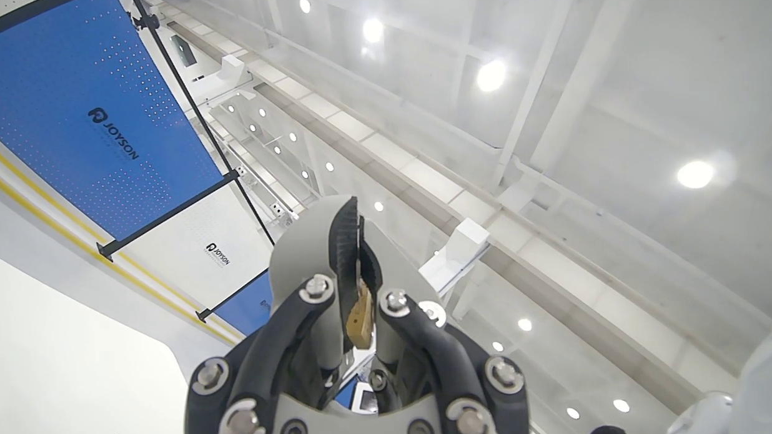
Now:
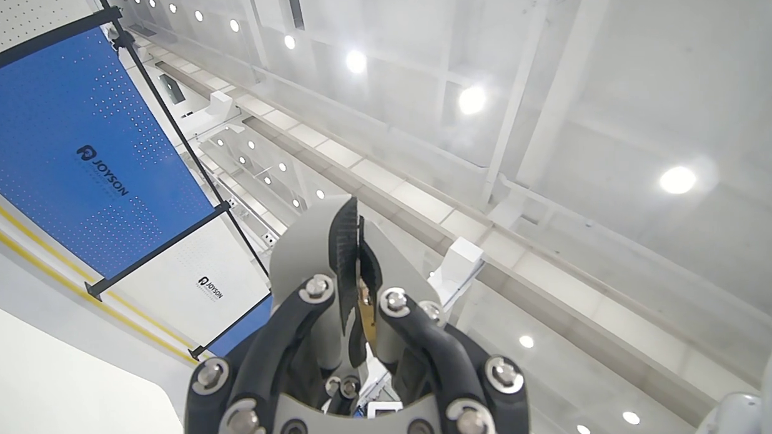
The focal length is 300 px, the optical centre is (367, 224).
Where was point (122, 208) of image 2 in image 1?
[133, 172]
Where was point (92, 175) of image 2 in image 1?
[103, 138]
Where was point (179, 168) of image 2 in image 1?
[189, 135]
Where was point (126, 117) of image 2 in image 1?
[137, 80]
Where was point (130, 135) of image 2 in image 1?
[140, 98]
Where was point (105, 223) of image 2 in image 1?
[116, 186]
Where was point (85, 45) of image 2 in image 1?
[96, 5]
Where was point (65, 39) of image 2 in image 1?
out of view
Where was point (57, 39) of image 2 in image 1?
out of view
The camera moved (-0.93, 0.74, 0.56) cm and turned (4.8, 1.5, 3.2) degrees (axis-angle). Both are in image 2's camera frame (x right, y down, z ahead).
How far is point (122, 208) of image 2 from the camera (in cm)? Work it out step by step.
Same point in image 1: (133, 172)
Lens distortion: too large to triangulate
Depth by eye ~ 169.0 cm
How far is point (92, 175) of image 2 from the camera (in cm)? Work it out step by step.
Same point in image 1: (103, 138)
Lens distortion: too large to triangulate
Depth by eye ~ 151.6 cm
